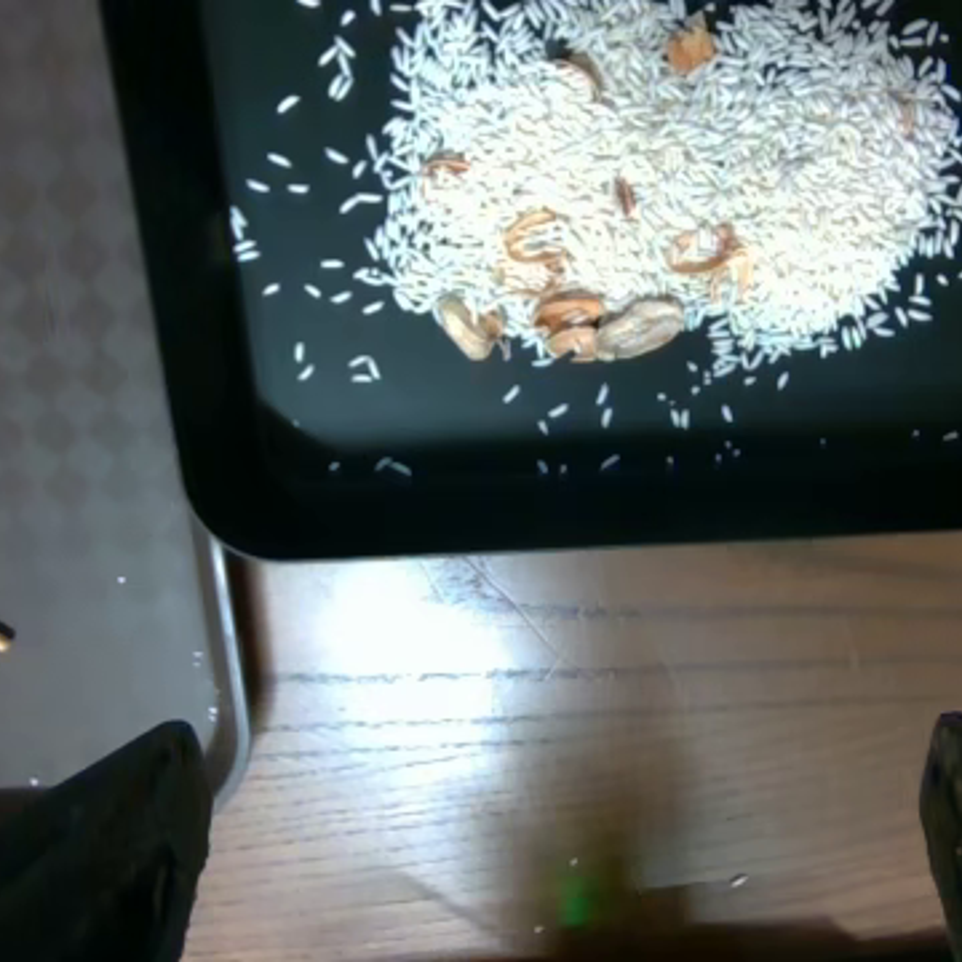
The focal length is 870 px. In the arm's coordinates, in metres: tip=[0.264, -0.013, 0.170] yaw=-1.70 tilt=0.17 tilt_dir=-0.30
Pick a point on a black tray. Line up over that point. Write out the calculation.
Black tray: at (915, 439)
Spot straight below the gripper: (534, 439)
Offset right in the image ≈ 0.120 m
Offset up in the image ≈ -0.001 m
Image right, in the arm's axes = (cos(yaw), sin(yaw)) = (cos(-1.70), sin(-1.70)) = (-0.129, -0.992)
Image up, in the arm's axes = (-sin(yaw), cos(yaw)) = (0.992, -0.129)
Move = offset right × image right + offset up × image up = 0.120 × (-0.129, -0.992) + (-0.001) × (0.992, -0.129) = (-0.016, -0.119) m
Target = tip + move = (0.264, -0.013) + (-0.016, -0.119) = (0.248, -0.132) m
Length of the move = √((-0.016)² + (-0.119)²) = 0.120 m
Lined up before moving (within 0.02 m)? 0.120 ≥ 0.02, so no
